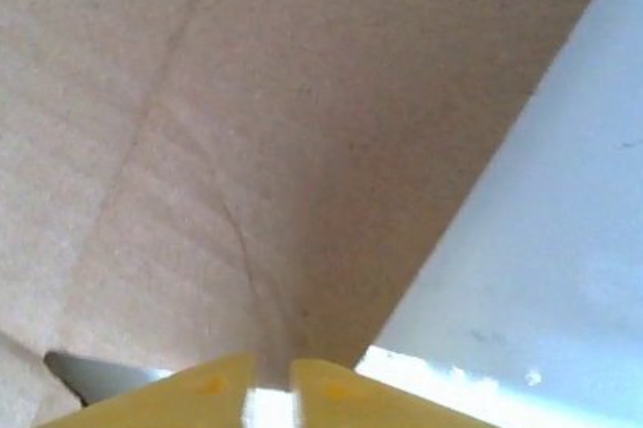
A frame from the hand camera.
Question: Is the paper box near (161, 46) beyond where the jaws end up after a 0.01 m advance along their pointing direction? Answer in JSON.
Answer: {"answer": true}

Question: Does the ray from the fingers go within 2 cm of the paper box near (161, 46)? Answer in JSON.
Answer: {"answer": false}

